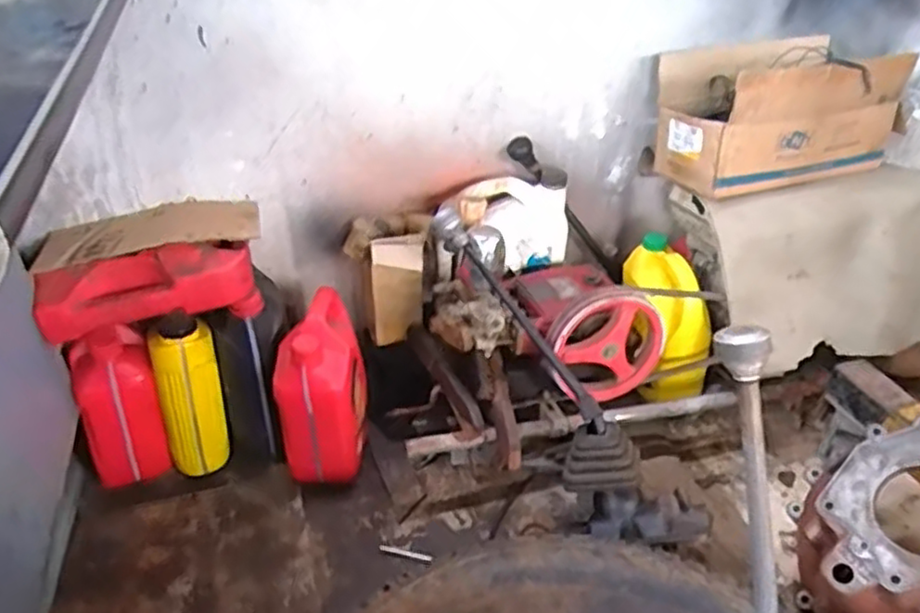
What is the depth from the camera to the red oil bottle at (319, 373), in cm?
114.6
